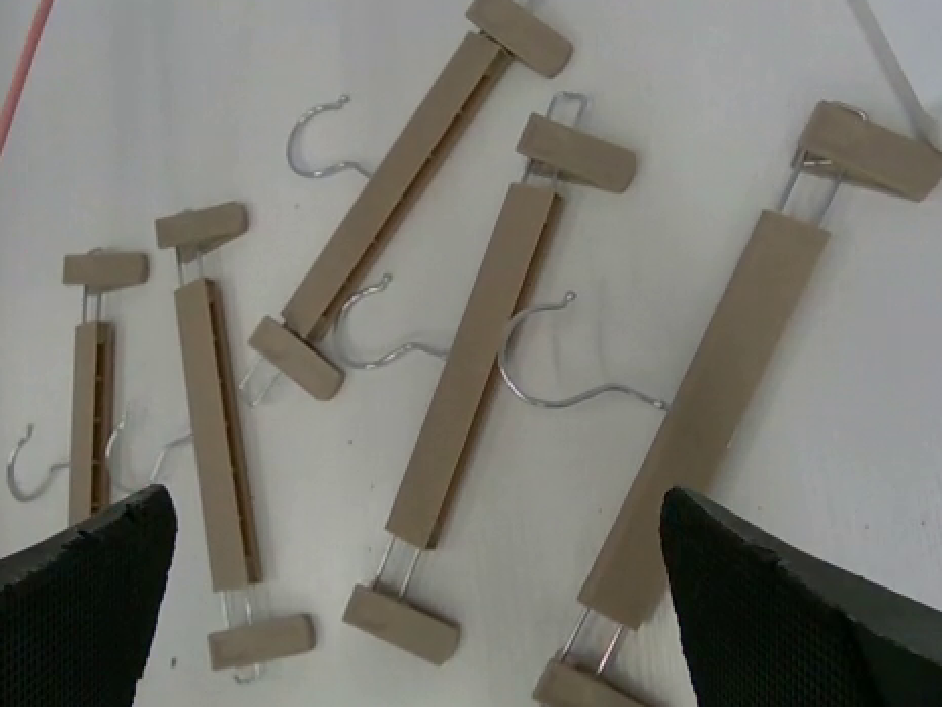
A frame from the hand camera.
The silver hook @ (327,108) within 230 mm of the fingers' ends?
No
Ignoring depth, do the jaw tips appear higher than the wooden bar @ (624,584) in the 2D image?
Yes.
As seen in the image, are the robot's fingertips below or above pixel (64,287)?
In the image, the robot's fingertips are below pixel (64,287).
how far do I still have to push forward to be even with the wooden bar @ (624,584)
Something like 0.076 m.
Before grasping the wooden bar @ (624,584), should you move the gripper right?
Yes
